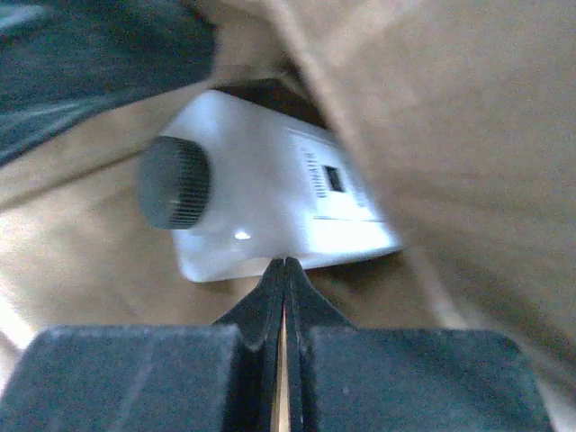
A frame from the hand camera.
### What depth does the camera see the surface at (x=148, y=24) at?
2.4 inches from the camera.

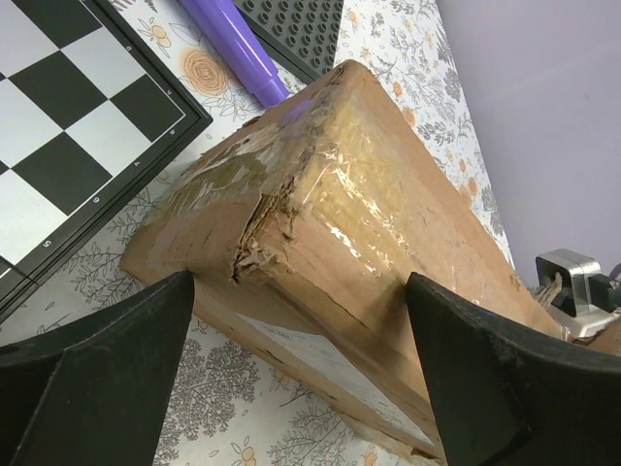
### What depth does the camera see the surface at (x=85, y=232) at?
8.3 inches from the camera.

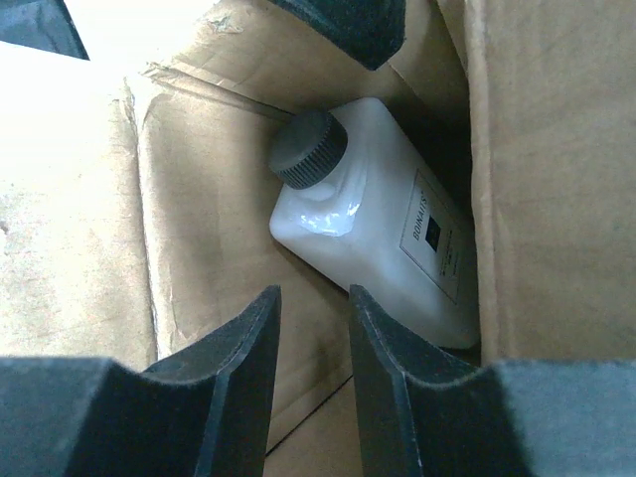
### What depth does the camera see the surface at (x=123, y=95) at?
4.7 inches from the camera.

